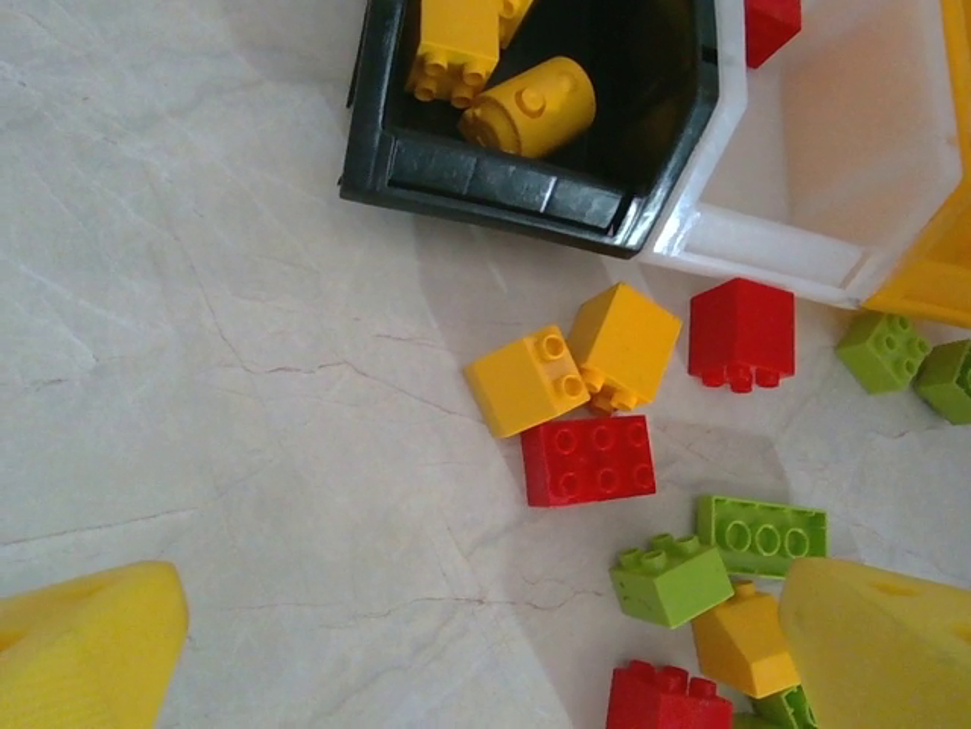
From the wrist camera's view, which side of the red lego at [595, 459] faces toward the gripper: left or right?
Left.

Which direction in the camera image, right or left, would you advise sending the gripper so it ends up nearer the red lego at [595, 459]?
Right.

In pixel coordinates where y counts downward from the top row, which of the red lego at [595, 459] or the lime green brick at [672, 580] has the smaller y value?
The red lego.

